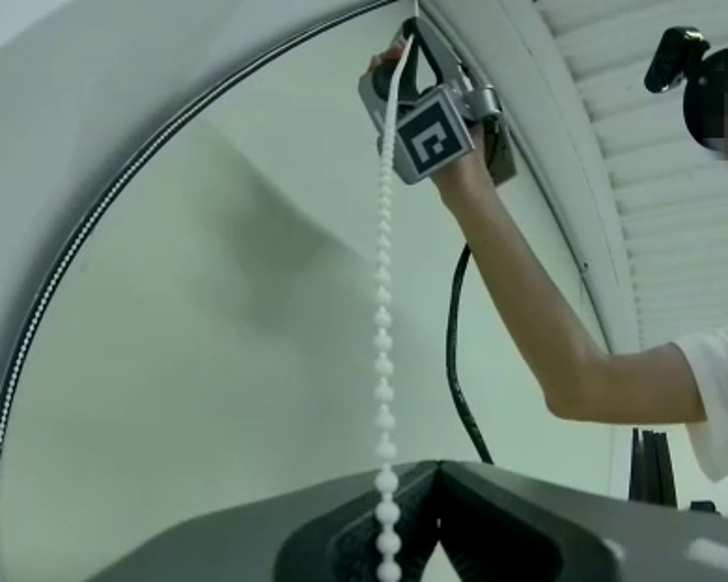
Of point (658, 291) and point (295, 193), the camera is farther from point (658, 291).
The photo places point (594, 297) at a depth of 154.8 centimeters.
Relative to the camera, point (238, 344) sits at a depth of 27.6 centimeters.
